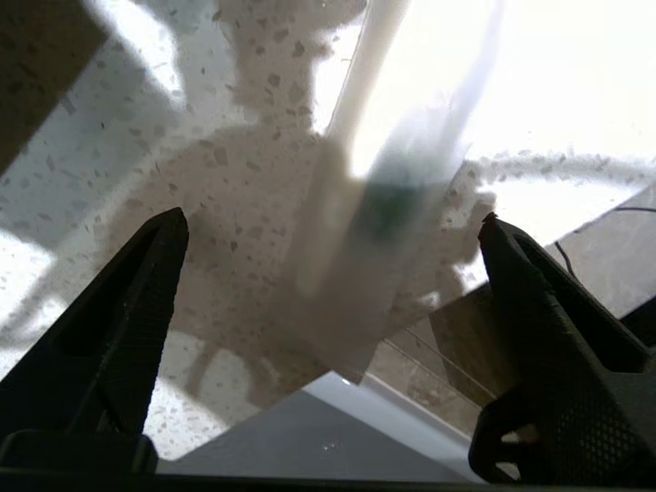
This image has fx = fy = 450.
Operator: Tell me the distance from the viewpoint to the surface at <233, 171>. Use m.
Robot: Its depth is about 0.128 m.
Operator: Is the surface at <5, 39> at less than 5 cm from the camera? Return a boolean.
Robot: false
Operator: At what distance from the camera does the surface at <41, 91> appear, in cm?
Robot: I'd estimate 10.8 cm.
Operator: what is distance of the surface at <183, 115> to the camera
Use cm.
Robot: It's roughly 11.6 cm from the lens.
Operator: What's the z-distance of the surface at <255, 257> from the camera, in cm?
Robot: Approximately 15.0 cm.
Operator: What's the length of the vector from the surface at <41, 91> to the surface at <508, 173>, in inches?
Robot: Roughly 5.3 in.
